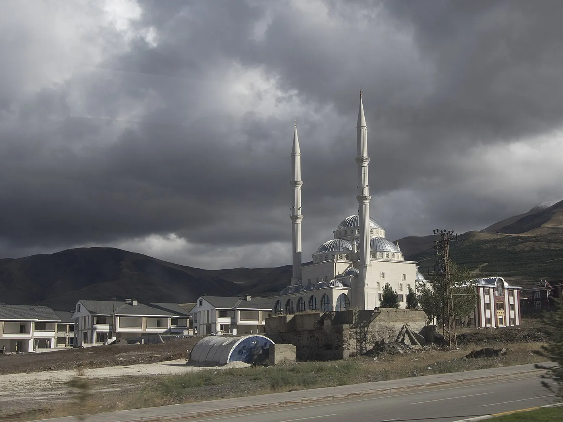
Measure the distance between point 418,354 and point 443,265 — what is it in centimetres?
1336

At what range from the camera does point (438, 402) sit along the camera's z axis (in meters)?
20.0

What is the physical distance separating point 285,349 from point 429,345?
11680 millimetres

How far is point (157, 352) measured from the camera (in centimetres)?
5880

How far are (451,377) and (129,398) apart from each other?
13.0m

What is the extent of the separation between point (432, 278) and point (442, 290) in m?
6.55

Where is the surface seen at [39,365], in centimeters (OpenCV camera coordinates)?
(-1931, 1237, 5117)

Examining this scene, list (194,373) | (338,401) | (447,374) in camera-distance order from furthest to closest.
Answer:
(194,373) → (447,374) → (338,401)

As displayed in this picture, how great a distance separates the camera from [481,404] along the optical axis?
62.2ft

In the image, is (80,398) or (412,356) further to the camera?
(412,356)

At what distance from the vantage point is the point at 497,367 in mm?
31121

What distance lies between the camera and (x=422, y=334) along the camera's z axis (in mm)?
50229

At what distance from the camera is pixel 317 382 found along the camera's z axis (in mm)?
27617

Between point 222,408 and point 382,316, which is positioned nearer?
point 222,408

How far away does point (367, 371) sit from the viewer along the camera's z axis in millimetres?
32361

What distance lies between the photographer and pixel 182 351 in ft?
192

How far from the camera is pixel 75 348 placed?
248ft

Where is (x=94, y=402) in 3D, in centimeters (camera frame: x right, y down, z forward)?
(-647, 666, 2234)

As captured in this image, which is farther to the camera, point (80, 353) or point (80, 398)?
point (80, 353)

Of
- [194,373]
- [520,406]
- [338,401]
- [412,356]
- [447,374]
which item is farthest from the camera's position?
[412,356]

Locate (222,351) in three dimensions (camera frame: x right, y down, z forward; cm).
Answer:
(-392, 936, 4335)

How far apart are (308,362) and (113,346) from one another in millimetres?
34109

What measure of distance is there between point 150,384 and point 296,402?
12.5 metres
